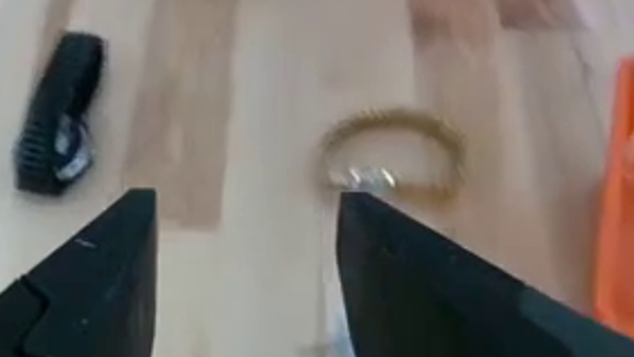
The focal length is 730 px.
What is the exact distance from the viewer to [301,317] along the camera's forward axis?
0.29m

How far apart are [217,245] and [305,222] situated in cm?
3.8

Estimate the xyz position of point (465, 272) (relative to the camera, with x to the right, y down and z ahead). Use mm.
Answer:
(15, 10, 82)

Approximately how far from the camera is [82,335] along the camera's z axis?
64 millimetres

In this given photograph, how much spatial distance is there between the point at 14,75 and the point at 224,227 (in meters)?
0.14

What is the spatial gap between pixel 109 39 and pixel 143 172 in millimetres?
86

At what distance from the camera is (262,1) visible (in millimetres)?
383

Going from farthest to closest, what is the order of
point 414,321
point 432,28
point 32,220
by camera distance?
point 432,28 → point 32,220 → point 414,321

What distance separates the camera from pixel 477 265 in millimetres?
85

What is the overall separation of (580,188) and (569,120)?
35mm

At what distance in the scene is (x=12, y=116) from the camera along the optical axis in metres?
0.34

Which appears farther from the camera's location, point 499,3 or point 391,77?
point 499,3

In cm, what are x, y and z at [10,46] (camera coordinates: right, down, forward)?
(-16.2, -6.9, 36.2)

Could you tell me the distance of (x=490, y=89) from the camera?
0.36m

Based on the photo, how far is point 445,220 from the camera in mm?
320

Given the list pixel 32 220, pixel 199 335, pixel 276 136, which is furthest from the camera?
pixel 276 136

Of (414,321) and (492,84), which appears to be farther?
(492,84)

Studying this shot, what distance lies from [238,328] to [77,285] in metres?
0.22

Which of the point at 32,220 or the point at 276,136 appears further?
the point at 276,136

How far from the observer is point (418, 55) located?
0.37 meters

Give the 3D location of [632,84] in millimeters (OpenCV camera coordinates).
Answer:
(117, -36, 300)

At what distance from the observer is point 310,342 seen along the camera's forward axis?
289 mm

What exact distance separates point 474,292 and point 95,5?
347mm
